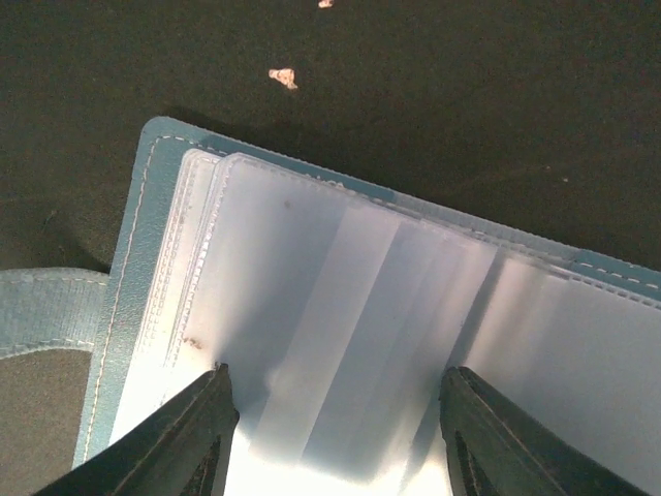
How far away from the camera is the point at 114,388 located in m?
0.10

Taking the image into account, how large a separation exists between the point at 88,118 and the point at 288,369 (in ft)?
0.25

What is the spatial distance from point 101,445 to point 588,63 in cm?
14.7

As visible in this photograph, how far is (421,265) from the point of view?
8.6 cm

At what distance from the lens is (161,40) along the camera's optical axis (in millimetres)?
90

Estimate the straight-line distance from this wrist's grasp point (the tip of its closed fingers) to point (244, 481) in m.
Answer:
0.03

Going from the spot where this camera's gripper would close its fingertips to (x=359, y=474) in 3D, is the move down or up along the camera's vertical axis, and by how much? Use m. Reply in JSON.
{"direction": "down", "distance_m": 0.019}

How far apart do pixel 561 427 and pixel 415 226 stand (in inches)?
2.25

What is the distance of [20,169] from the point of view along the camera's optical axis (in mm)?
97

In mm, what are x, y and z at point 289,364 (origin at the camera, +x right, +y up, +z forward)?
(-8, -26, 91)

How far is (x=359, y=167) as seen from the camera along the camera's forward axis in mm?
92

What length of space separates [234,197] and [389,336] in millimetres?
45

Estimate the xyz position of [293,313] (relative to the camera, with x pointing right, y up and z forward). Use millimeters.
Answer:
(-7, -14, 89)

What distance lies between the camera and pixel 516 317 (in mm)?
88

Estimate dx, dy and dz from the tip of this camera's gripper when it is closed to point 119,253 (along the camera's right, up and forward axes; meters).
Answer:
(-0.053, 0.032, 0.001)

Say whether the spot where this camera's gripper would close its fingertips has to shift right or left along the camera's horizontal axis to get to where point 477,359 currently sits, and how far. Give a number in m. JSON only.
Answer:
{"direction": "right", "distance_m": 0.031}

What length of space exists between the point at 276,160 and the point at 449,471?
7.8 cm

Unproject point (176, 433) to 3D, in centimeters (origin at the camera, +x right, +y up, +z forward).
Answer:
(-2.4, -2.9, 6.3)

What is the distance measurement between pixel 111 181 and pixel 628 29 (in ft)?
0.39

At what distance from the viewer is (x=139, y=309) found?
96 mm

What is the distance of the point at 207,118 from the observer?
9.2cm

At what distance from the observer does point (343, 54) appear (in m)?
0.09
